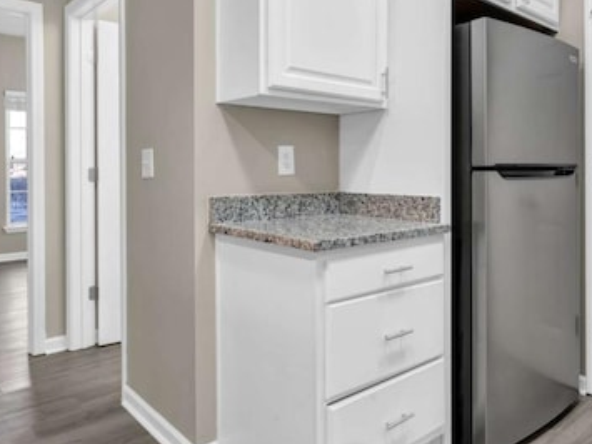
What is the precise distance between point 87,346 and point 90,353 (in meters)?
0.10

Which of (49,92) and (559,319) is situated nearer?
(559,319)

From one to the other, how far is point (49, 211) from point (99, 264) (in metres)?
0.42

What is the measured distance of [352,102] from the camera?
188 cm

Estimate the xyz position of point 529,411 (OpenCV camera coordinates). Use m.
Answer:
(0.93, 0.75, 1.98)

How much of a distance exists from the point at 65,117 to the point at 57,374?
1432 millimetres

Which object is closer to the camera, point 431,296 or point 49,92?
point 431,296

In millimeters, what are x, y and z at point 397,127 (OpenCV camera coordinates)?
(404, -372, 1959)

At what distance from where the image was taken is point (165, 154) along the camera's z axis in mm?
2106

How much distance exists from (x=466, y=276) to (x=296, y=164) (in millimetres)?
813

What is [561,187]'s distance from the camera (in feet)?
6.71

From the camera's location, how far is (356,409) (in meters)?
1.63

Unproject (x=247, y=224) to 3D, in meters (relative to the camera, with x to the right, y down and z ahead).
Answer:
(-0.16, 0.00, 1.92)

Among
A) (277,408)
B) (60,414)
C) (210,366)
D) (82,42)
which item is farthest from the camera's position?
(82,42)

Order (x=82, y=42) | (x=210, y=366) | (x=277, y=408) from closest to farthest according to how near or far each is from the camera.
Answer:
(x=277, y=408) < (x=210, y=366) < (x=82, y=42)

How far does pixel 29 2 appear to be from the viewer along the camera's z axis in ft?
10.2

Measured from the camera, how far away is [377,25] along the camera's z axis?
1.90m

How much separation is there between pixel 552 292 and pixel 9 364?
290 centimetres

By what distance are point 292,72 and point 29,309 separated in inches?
95.3

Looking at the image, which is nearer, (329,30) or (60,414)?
(329,30)

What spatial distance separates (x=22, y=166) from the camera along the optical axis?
6733 millimetres

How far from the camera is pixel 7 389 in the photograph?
285 cm

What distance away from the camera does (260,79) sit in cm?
166
